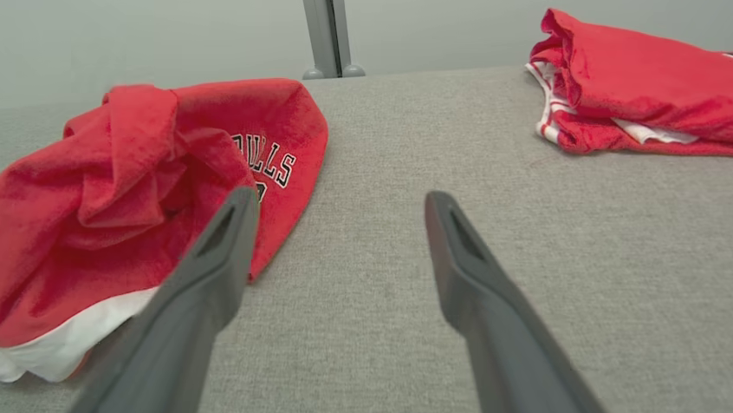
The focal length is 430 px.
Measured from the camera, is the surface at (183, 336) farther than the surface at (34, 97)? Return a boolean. false
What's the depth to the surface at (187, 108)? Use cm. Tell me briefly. I'd estimate 21.3 centimetres.
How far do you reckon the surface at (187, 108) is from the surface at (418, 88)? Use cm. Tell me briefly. Straight line: 24.9 centimetres.
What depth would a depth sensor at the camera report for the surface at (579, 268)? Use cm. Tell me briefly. 23.3 centimetres from the camera.
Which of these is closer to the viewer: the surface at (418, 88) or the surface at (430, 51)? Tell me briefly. The surface at (418, 88), I think.
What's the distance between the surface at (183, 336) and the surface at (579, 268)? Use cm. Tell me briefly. 21.9 centimetres
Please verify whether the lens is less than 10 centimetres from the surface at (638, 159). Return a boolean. false
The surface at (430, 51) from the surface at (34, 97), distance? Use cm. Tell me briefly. Estimated: 78.0 centimetres.
